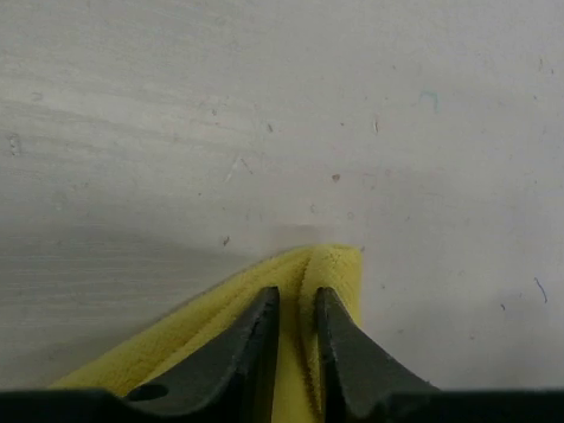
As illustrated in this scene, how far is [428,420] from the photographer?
0.104ft

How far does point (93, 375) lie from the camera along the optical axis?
124 mm

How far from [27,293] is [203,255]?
1.83 inches

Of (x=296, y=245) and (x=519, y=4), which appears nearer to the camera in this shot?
(x=296, y=245)

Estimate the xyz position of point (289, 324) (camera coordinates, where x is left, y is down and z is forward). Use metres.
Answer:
(-0.003, 0.037, 0.152)

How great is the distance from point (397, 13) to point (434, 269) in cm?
11.3

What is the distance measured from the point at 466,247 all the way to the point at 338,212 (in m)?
0.086

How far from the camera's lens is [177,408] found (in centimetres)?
6.3

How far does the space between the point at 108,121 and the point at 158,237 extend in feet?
0.112

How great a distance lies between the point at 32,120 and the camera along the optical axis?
0.117 m

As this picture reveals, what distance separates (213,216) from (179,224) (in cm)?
1.1

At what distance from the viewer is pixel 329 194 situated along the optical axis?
0.562 feet

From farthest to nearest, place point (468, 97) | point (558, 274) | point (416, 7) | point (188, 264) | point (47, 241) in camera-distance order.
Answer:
1. point (558, 274)
2. point (468, 97)
3. point (416, 7)
4. point (188, 264)
5. point (47, 241)

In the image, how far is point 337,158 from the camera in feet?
0.565

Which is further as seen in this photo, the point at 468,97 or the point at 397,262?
the point at 468,97

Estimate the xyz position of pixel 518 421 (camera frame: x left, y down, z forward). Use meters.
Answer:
(-0.017, 0.015, 0.031)

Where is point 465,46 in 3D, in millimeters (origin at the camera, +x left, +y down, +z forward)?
(-87, -79, 214)

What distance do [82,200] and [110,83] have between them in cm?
3.2

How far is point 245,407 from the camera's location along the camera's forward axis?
88mm

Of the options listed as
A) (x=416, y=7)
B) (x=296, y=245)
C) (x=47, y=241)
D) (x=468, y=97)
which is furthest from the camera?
(x=468, y=97)

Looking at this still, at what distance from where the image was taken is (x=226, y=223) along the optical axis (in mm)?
148

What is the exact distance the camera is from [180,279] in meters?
0.140

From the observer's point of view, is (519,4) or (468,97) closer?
(468,97)
